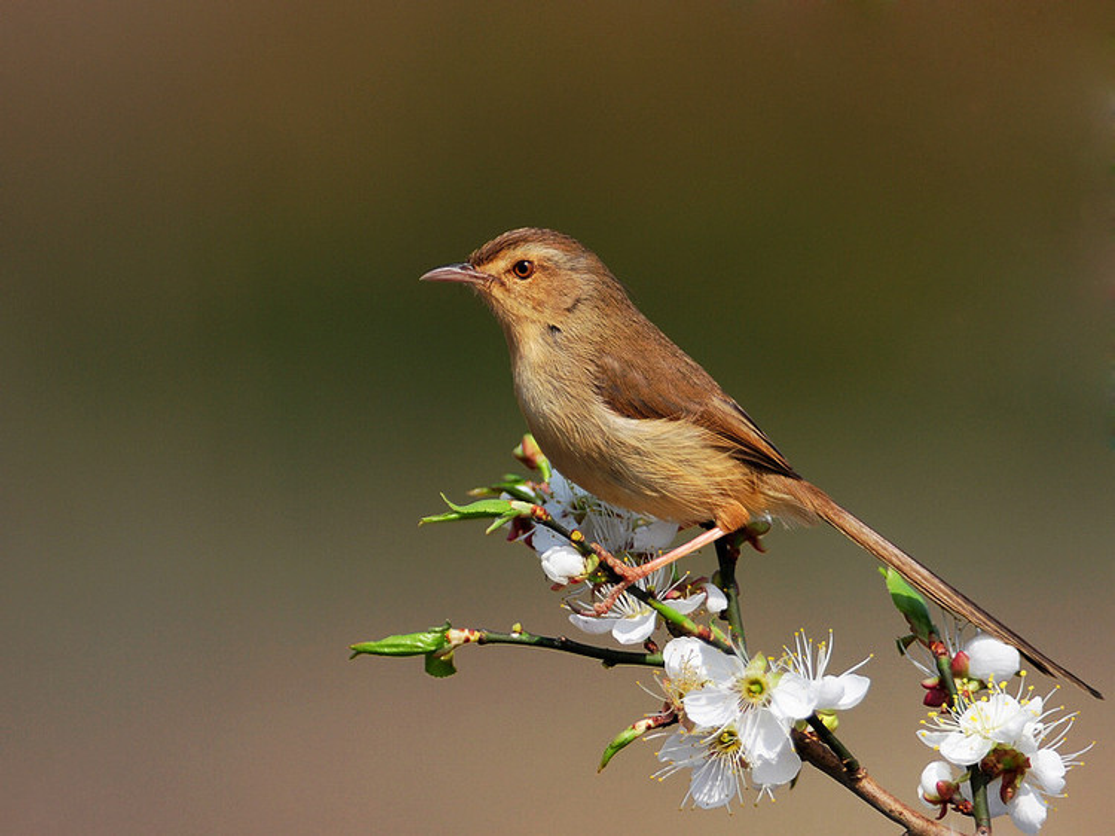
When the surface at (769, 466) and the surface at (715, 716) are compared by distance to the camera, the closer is the surface at (715, 716).
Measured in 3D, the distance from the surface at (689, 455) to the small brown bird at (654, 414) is 0.5 in.
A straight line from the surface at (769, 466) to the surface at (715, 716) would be 3.8 in long.
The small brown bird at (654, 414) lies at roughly 11.6 in from the camera.
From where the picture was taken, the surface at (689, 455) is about 11.2 in away.
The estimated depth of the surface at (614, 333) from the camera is 11.9 in.
